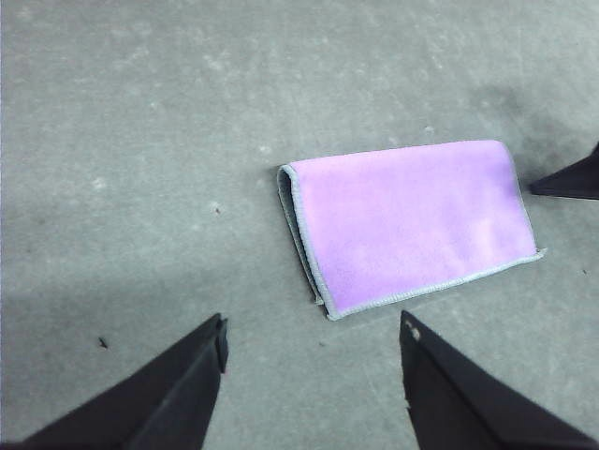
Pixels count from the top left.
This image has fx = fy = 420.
In the real world, how wide is the purple cloth?
a. 183 mm b. 127 mm
b.
Work out how far the purple cloth is from the camera's viewpoint.
a. 357 mm b. 173 mm c. 41 mm d. 84 mm
a.
